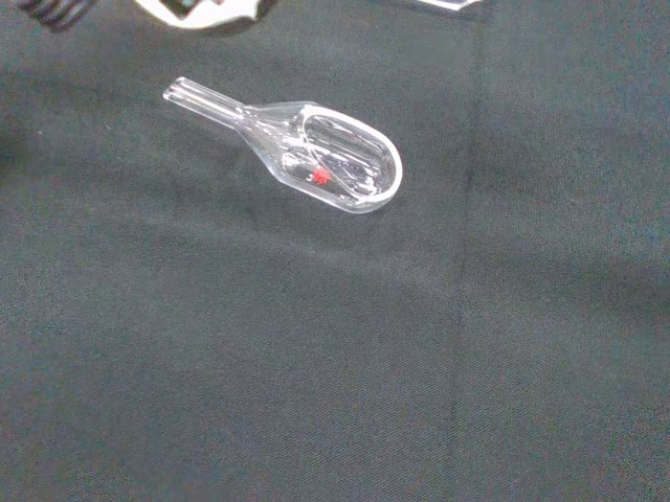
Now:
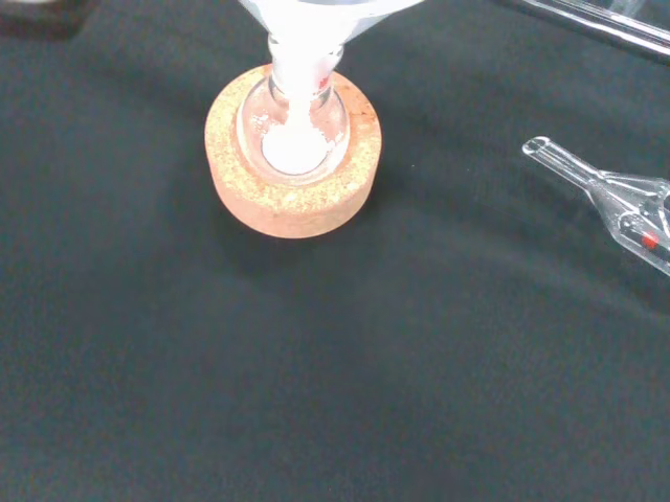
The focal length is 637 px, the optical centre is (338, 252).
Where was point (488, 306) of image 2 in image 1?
[132, 277]
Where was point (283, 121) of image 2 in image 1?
out of view
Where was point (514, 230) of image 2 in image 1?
[165, 187]
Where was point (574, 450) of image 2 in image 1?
[235, 423]
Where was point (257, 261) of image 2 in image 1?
out of view
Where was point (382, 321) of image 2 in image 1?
out of view
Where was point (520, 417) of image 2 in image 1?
[169, 398]
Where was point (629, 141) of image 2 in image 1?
[298, 77]
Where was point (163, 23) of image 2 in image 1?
out of view
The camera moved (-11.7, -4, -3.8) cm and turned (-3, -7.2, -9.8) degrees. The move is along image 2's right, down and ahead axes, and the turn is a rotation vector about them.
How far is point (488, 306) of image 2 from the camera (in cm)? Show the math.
Same point in image 1: (132, 277)
Lens distortion: small
With the camera's turn undone = (132, 277) rotated by (3, 7.2, 9.8) degrees = (219, 216)
Disparity in x = 219 − 488 = -269 px
Pixels from centre = 219 − 338 = -119 px
Depth = (focal length × move right − pixels from centre × move ahead) ÷ disparity = (637 × (-11.7) − (-119) × (-3.8)) ÷ (-269) = (-7452.9 − 452.2) ÷ (-269) = -7905.1 ÷ (-269) = 29.4 cm
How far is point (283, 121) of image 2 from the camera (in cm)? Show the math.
Same point in image 1: out of view, so can't triangulate
Depth by eye ≈ 26.6 cm
